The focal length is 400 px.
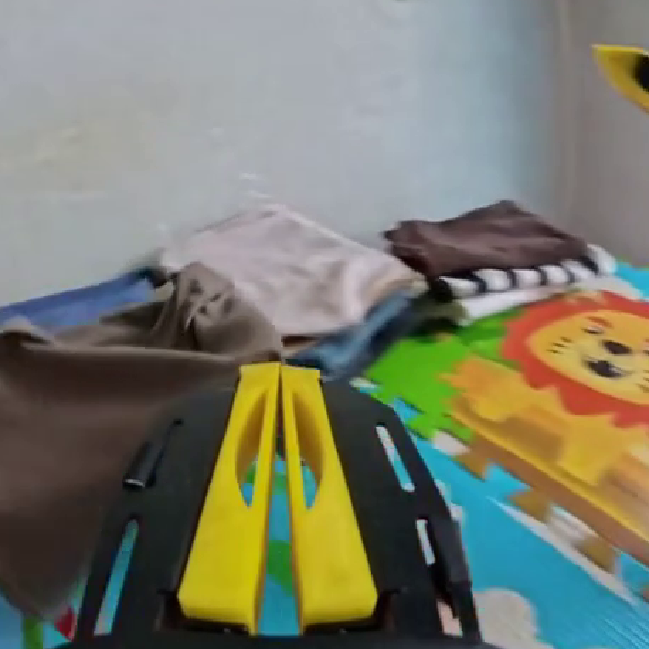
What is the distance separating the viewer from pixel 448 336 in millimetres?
694

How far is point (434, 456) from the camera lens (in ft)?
1.45

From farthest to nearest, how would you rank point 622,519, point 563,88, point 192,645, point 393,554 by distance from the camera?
point 563,88
point 622,519
point 393,554
point 192,645

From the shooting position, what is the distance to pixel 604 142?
146.8 cm

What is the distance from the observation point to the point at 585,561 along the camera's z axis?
28.4 centimetres

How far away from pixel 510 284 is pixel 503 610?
1.973ft

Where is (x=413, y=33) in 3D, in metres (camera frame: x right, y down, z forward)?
(0.267, -0.833, 0.967)

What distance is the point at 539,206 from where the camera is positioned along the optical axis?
1.59 meters

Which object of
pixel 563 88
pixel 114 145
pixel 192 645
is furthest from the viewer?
pixel 563 88

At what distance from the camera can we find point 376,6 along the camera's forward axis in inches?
34.33

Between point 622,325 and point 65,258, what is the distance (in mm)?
1066

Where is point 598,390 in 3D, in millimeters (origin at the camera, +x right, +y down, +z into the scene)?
(400, 86, 500)

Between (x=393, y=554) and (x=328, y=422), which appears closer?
(x=393, y=554)

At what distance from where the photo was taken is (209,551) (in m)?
0.06

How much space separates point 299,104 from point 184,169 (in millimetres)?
317

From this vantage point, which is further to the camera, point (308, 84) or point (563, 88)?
point (563, 88)

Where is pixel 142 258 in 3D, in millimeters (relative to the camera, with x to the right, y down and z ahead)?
(-367, -140, 754)

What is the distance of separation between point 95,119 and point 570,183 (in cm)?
194.2

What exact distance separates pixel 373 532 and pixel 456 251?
0.77 metres

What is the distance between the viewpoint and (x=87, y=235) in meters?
0.67

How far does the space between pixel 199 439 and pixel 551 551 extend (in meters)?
0.38

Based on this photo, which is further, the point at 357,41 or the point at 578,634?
the point at 357,41

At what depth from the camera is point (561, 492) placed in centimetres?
36.2
